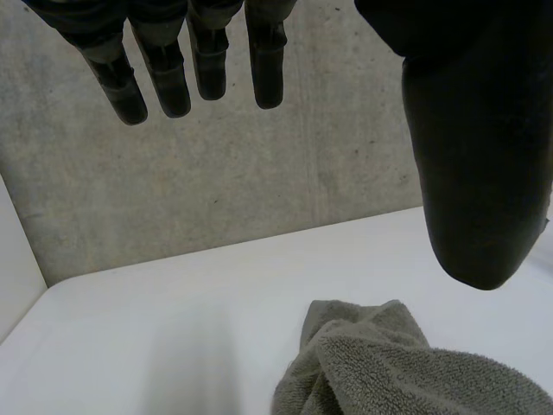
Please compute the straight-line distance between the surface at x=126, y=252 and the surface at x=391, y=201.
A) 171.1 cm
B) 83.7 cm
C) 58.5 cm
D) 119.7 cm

C)

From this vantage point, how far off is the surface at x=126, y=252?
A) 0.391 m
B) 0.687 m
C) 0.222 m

B)

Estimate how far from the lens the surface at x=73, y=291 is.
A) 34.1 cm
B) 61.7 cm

B)

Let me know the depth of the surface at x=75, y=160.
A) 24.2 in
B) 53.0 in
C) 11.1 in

A)

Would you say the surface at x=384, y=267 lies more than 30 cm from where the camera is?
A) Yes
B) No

A)

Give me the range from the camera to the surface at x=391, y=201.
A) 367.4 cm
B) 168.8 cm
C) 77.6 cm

C)

